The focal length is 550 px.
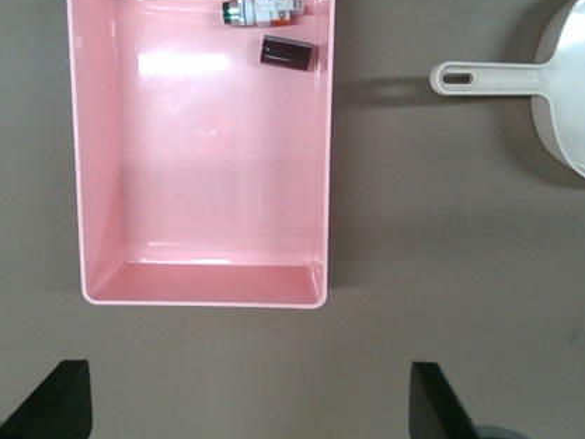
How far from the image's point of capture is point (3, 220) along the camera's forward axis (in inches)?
24.17

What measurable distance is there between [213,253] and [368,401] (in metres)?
0.26

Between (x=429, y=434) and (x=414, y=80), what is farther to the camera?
(x=414, y=80)

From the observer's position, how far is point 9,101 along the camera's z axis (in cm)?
58.6

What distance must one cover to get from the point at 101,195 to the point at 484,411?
0.51 m

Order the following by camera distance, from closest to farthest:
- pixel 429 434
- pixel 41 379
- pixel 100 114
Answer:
pixel 429 434
pixel 100 114
pixel 41 379

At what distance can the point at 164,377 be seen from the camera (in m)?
0.66

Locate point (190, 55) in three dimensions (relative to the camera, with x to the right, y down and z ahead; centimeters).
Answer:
(-11.1, -17.8, 57.9)

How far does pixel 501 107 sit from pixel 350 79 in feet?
0.56

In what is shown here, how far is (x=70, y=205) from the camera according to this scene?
611 millimetres

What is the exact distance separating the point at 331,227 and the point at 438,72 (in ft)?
0.67

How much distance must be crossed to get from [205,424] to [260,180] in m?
0.31

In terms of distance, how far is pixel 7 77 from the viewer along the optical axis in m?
0.58

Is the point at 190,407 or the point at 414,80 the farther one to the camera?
the point at 190,407

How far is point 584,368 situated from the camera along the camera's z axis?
0.66 metres

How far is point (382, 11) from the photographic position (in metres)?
0.57

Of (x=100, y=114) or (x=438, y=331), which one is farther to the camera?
(x=438, y=331)

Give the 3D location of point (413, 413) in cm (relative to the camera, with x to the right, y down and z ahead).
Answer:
(3.3, 5.4, 15.4)

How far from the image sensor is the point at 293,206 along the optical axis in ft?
2.02

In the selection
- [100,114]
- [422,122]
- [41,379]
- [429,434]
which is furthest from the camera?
[41,379]

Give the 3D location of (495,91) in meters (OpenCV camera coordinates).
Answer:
(0.211, -0.133, 0.559)

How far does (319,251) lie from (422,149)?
0.17m

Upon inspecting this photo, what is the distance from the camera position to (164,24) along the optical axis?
572 mm
